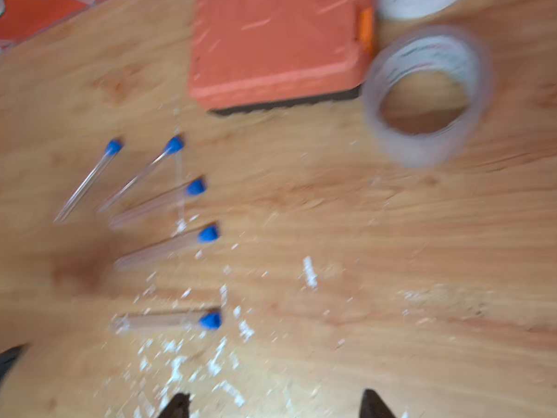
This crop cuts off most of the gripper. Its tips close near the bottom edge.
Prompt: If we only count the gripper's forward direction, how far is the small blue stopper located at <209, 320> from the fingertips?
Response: about 20.1 cm

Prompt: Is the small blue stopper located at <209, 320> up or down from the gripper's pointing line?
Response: down

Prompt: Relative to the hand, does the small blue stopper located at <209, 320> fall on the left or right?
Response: left

